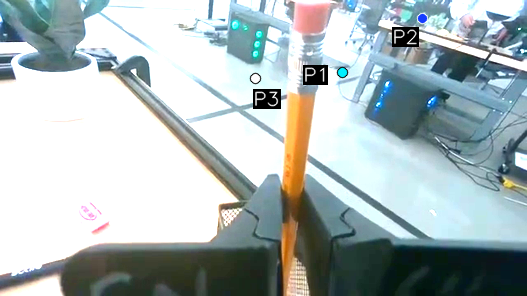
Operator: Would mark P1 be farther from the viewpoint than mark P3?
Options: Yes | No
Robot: Yes
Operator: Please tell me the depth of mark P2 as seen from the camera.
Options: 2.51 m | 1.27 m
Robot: 2.51 m
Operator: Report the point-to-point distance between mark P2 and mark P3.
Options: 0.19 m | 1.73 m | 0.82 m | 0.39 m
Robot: 1.73 m
